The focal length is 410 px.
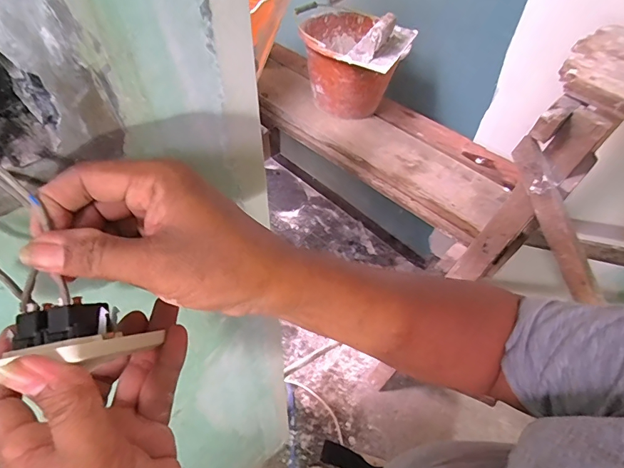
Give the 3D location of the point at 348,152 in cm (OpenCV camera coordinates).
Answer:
(9.4, -21.1, 106.2)

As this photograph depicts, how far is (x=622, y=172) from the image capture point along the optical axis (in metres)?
0.99

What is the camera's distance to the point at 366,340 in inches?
11.58

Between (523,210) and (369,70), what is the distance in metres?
0.46

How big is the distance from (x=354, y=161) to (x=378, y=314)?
2.676 ft

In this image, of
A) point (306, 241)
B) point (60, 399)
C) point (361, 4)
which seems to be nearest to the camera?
point (60, 399)

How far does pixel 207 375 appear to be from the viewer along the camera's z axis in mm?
563

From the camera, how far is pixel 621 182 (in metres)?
1.01

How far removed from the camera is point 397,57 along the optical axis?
3.259ft

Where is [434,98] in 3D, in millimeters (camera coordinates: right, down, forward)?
(500, -550, 1670)

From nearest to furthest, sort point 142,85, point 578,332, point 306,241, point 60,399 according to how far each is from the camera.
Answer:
1. point 60,399
2. point 142,85
3. point 578,332
4. point 306,241

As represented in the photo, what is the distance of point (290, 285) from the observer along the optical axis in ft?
0.80

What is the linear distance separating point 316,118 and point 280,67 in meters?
0.32

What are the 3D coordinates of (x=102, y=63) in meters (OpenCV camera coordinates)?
(-0.116, -0.094, 0.227)

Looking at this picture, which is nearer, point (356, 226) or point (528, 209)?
point (528, 209)

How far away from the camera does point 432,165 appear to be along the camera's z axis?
104.5 centimetres

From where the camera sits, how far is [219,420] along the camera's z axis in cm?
71.2

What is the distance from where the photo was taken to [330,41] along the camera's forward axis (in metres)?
1.18

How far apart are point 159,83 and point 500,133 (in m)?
1.30

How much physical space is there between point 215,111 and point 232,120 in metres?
0.02

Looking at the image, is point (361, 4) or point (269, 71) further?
point (361, 4)

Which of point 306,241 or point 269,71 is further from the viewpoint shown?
point 306,241

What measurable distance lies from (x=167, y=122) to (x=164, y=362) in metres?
0.16
